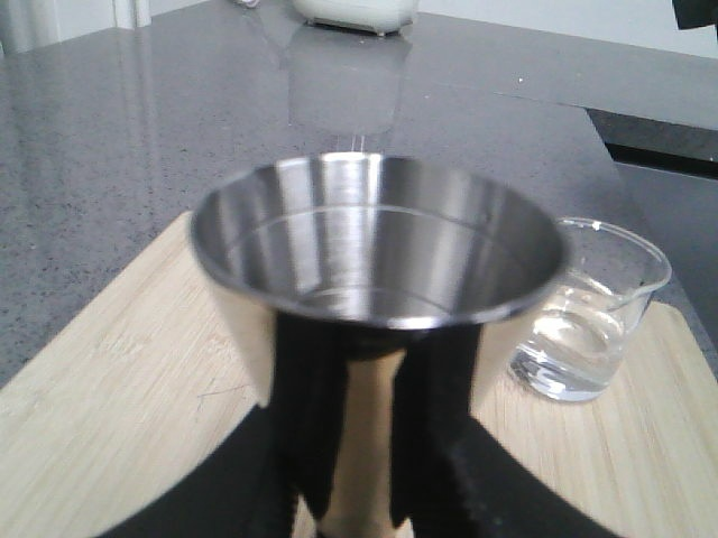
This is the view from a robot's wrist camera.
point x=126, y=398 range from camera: 201 millimetres
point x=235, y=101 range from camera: 554 millimetres
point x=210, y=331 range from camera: 236 millimetres
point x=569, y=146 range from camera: 569 millimetres
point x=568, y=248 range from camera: 67 millimetres
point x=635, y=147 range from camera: 720 millimetres
